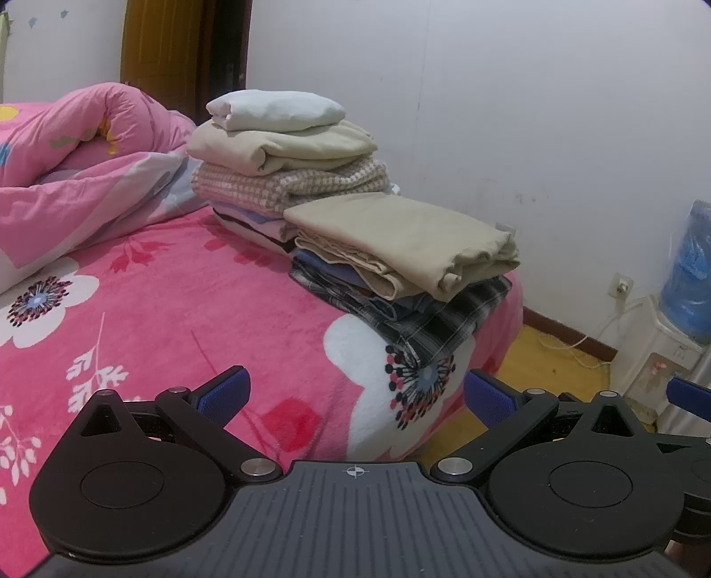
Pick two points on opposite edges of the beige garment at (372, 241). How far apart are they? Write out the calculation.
Real size ~ 27.7 cm
Opposite edges: (285, 218), (498, 275)
Size in pixels = sqrt((498 - 285)**2 + (275 - 218)**2) = 220 px
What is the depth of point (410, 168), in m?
1.31
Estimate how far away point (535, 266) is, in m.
1.14
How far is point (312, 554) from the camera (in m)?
0.04
